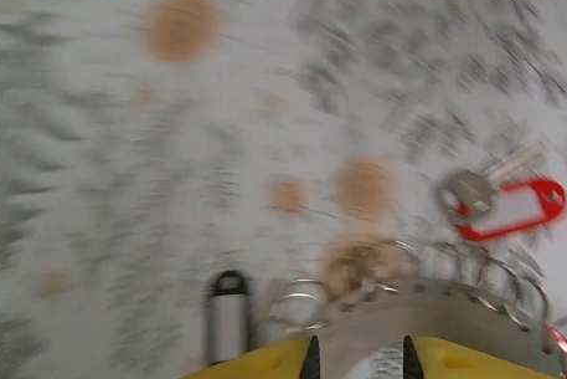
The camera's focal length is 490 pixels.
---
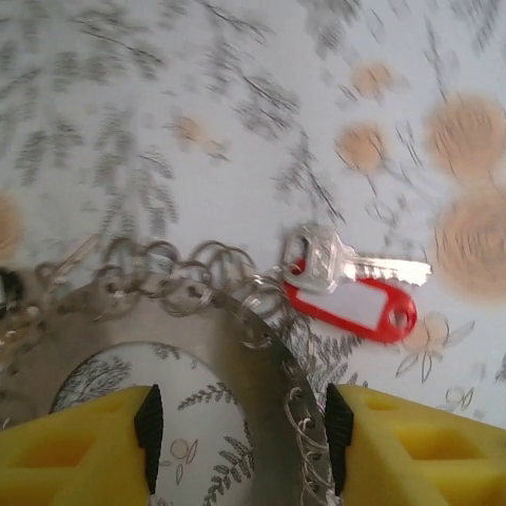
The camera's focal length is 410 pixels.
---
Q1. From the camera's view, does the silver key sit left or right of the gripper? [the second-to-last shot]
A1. Right

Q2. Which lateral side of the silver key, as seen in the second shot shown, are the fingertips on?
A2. Left

